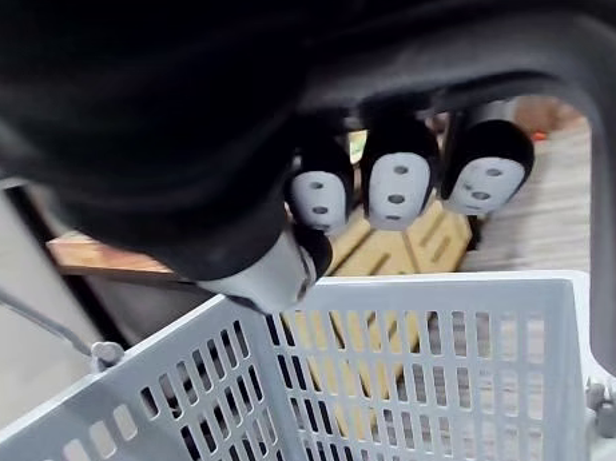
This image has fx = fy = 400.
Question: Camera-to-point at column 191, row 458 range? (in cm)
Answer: 27.7 cm

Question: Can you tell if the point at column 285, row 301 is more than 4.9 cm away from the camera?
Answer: yes

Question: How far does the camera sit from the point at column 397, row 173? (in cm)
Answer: 8.1 cm

